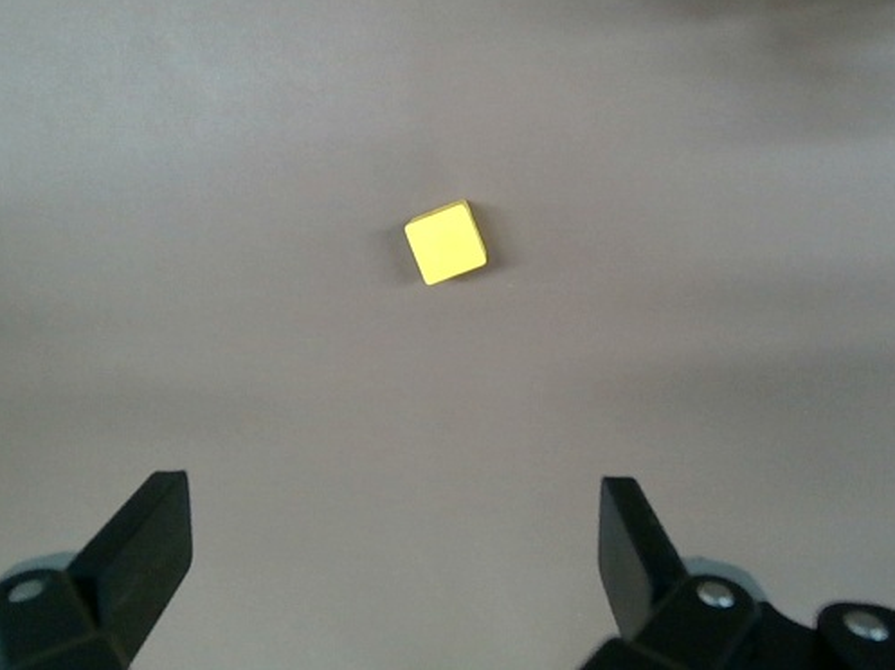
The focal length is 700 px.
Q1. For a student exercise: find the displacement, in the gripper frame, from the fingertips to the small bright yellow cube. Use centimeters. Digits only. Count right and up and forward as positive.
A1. (1.3, 1.9, 36.9)

